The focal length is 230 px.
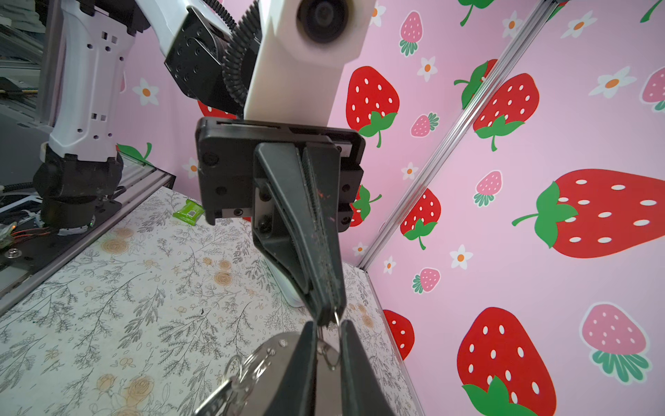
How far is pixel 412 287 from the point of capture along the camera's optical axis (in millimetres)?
708

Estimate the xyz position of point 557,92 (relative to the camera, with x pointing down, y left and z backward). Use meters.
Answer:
(-0.249, -0.556, -0.562)

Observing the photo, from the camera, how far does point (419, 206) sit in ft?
2.675

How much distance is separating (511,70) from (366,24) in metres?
0.870

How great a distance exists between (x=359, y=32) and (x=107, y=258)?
0.539 m

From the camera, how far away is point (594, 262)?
39.6 cm

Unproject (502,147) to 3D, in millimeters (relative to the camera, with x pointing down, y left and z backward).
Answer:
(-139, -472, -630)

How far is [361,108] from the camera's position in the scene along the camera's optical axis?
0.718m

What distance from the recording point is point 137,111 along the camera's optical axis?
0.634 meters

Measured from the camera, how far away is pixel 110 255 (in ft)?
1.374

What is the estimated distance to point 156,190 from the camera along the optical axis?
626 millimetres

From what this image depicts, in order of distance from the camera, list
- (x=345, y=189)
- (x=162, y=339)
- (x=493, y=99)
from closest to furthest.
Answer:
(x=345, y=189) < (x=162, y=339) < (x=493, y=99)

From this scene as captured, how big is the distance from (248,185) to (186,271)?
441 mm

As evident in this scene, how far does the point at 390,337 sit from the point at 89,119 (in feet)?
2.592

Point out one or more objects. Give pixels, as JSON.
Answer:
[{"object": "keyring", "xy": [337, 321]}]

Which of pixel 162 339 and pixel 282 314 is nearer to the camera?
pixel 162 339

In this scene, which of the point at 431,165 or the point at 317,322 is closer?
the point at 317,322

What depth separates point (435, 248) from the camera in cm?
69.3
